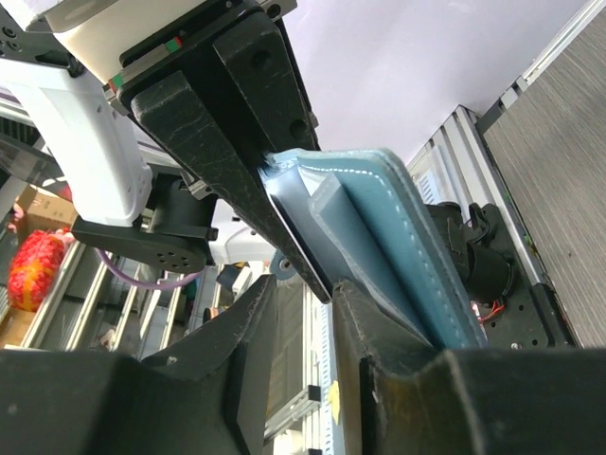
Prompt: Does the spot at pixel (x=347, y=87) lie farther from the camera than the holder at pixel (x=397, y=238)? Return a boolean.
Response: True

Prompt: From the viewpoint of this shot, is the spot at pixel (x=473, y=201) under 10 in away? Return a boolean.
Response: False

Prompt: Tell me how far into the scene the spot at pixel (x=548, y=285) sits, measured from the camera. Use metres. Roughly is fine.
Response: 0.42 m

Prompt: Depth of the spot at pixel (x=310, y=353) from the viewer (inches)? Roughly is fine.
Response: 35 in

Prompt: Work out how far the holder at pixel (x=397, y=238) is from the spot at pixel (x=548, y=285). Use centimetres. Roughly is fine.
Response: 39 cm

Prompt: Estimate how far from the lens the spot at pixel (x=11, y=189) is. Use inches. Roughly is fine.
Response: 155 in

